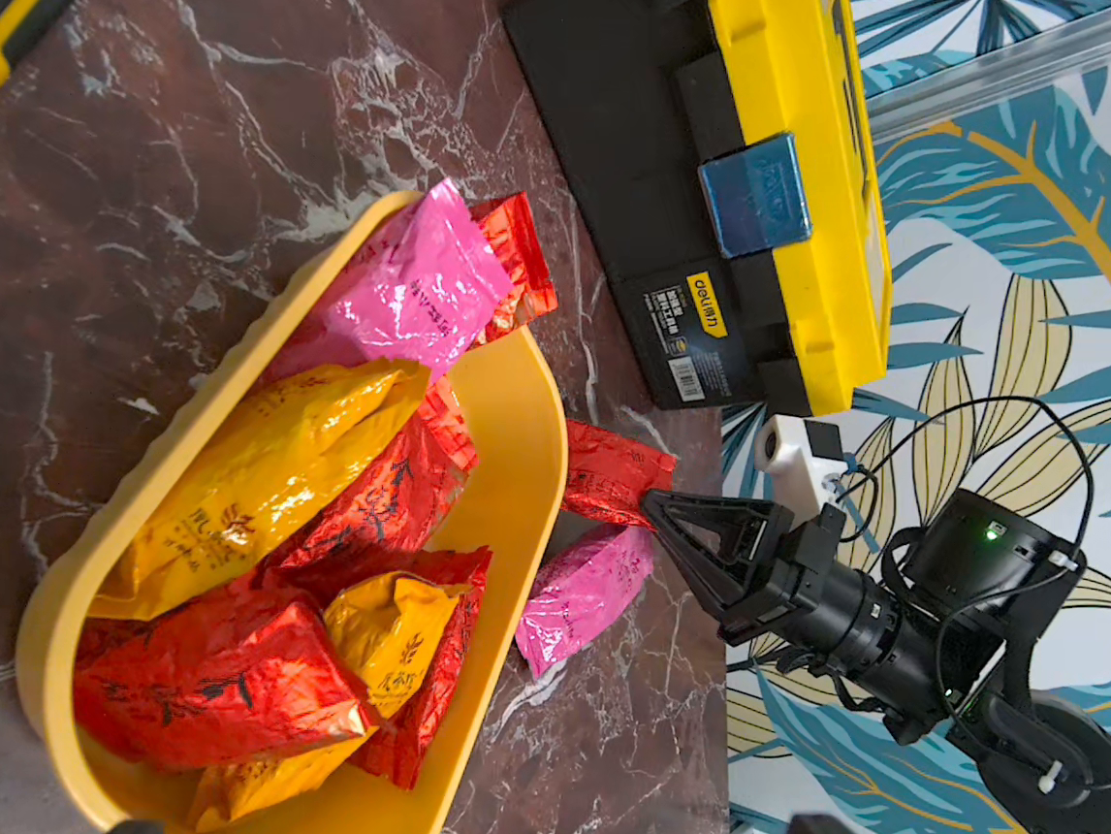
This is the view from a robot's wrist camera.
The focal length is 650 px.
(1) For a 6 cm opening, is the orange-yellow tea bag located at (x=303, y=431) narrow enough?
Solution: Yes.
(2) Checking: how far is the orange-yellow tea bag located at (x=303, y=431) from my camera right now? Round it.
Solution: Approximately 19 cm.
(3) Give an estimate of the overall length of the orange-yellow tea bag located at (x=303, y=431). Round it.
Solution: Approximately 10 cm.
